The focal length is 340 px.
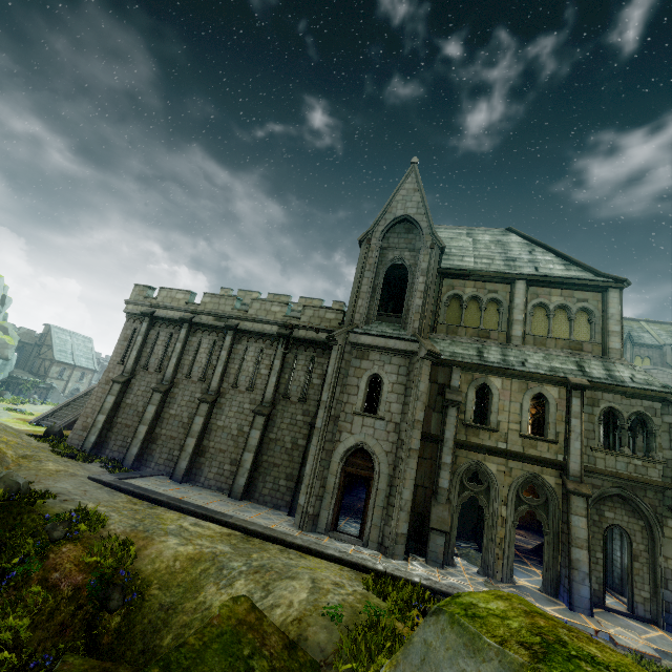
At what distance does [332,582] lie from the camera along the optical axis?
9.22 m

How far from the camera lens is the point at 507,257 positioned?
1978 centimetres

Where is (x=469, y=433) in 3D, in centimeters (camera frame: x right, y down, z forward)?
(595, 432, 1494)

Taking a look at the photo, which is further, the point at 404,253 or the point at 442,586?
the point at 404,253

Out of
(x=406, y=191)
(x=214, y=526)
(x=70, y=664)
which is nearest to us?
(x=70, y=664)

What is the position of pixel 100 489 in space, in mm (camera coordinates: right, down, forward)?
(-9625, 6281, 13719)

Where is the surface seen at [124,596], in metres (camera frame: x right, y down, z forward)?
(-5.41, 6.67, 8.59)

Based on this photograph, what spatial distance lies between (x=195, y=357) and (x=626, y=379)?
2200 centimetres

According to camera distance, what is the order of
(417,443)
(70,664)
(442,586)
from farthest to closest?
1. (417,443)
2. (442,586)
3. (70,664)

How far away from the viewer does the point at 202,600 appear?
8.80 metres

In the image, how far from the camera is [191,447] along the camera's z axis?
17.9 metres

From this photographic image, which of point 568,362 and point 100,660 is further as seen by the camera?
point 568,362

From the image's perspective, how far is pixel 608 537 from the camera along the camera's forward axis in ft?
50.3

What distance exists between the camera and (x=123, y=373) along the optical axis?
2091cm

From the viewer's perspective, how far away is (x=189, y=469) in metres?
17.8

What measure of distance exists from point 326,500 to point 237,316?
11567mm

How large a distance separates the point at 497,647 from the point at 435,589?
10.2 metres

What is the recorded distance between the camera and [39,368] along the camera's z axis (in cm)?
5825

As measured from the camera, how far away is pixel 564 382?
1466 centimetres

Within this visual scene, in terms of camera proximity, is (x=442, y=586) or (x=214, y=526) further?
(x=214, y=526)

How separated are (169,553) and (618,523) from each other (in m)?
16.4

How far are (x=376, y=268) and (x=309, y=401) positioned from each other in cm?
800

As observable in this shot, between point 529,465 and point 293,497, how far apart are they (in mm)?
10533
